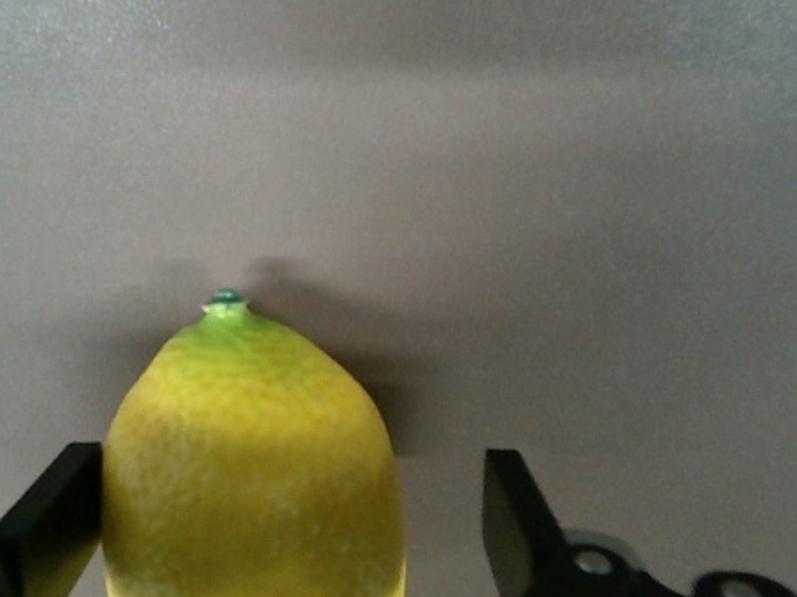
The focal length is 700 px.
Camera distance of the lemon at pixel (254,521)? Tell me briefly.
Maybe 11.8cm.
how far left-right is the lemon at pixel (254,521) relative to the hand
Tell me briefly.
For the lemon at pixel (254,521): 0.4cm left.
